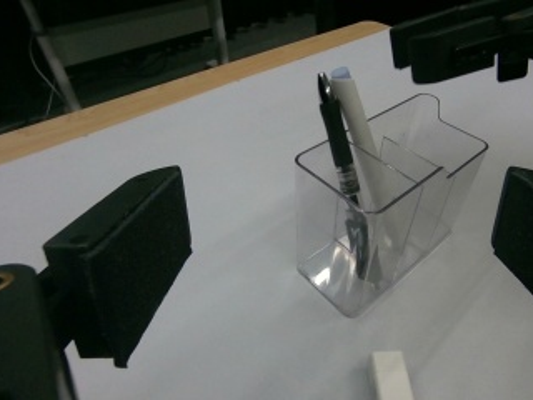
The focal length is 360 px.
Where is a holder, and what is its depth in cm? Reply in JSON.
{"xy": [397, 209], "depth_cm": 18.3}
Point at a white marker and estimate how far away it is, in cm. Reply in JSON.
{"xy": [362, 154], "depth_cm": 22.0}
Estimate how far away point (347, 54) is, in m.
0.562
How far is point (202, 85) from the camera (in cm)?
51.4
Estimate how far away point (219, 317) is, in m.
0.240
